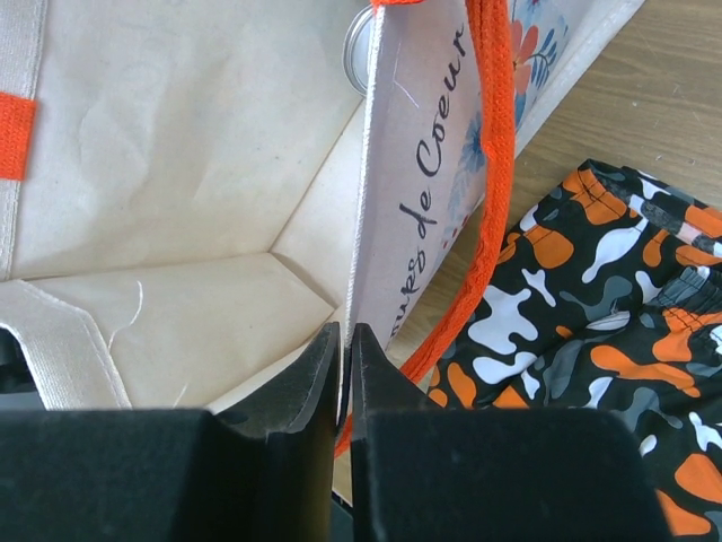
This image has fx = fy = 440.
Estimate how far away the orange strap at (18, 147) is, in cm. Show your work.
Physical span ≈ 3.5 cm
Edge pixels: (18, 97), (18, 180)
Apparent span = 180 − 97 = 83 px
Depth = focal length × physical span / apparent span = 440 × 3.5 / 83 = 18.6 cm
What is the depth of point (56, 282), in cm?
23.0
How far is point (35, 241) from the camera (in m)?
0.210
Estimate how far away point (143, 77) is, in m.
0.220
